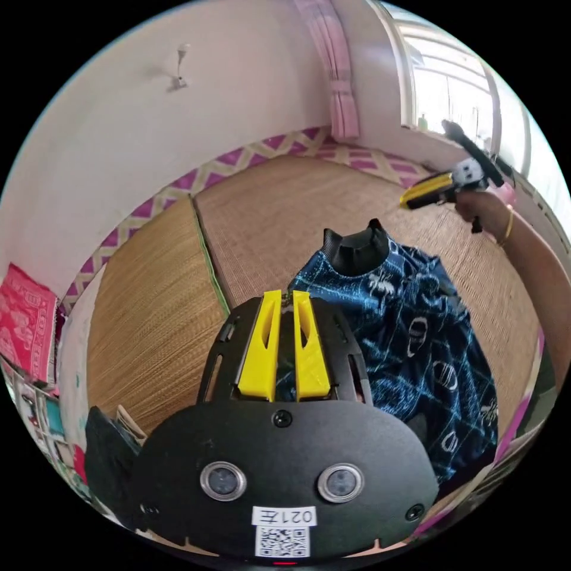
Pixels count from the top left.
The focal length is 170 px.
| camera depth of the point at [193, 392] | 54 cm. |
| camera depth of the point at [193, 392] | 53 cm. |
